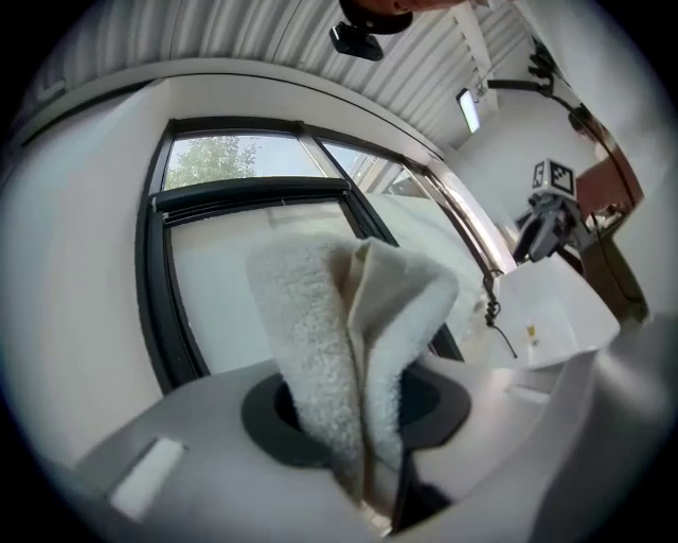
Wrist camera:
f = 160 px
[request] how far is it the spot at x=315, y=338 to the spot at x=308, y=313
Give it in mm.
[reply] 11 millimetres
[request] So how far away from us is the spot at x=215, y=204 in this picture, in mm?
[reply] 248 millimetres
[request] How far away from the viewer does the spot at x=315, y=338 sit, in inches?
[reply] 2.5 inches
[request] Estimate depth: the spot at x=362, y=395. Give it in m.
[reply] 0.065 metres
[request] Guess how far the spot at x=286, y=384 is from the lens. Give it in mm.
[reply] 61 millimetres
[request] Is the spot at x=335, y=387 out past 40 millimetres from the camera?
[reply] yep
